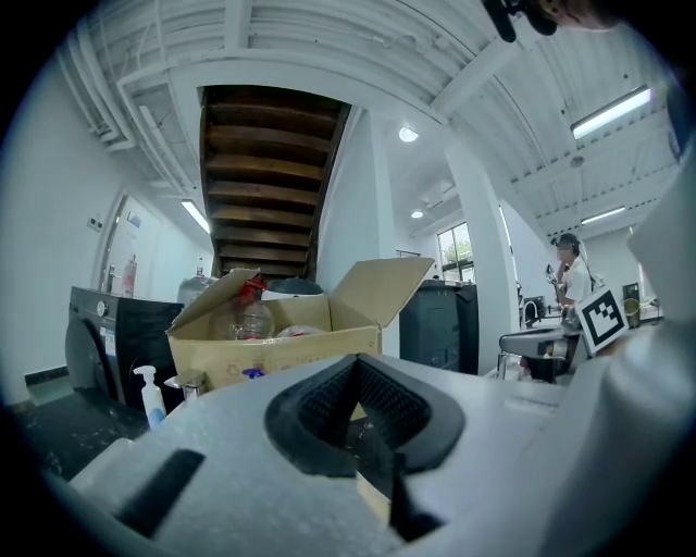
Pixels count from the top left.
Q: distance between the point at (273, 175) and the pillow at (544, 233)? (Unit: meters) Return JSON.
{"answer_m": null}

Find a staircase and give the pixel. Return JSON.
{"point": [273, 185]}

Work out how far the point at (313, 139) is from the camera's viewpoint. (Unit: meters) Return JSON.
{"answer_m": 1.23}

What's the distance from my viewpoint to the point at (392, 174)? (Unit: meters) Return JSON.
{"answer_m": 4.35}

